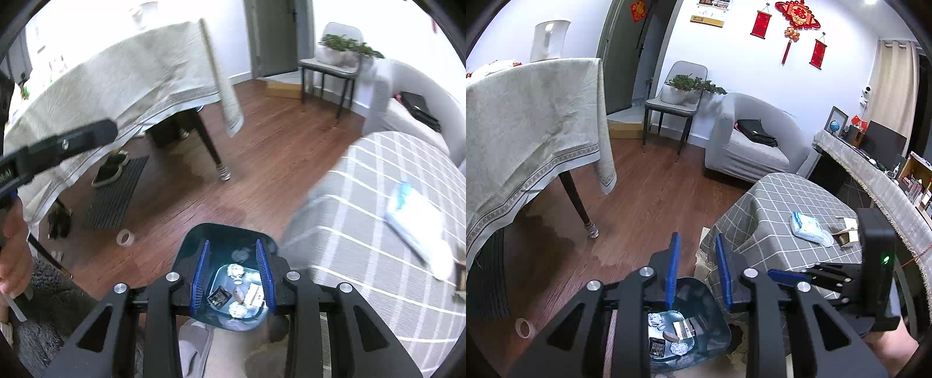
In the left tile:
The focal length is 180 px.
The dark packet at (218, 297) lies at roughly 53.4cm from the camera.
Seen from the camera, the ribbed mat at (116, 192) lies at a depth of 95.5cm.
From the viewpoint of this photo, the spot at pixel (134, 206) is 86.4cm away.
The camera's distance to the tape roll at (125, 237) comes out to 73.7cm.
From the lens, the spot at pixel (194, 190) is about 87.1cm away.
